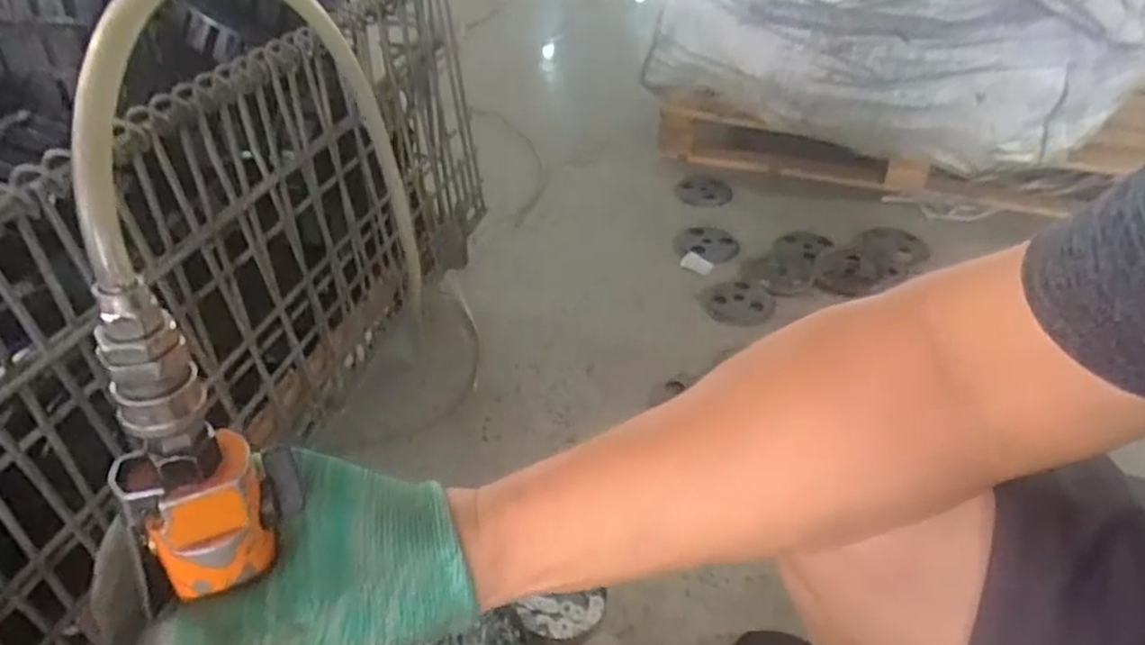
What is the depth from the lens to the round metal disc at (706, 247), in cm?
140.8
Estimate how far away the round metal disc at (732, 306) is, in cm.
124.2
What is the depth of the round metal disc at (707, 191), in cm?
155.3
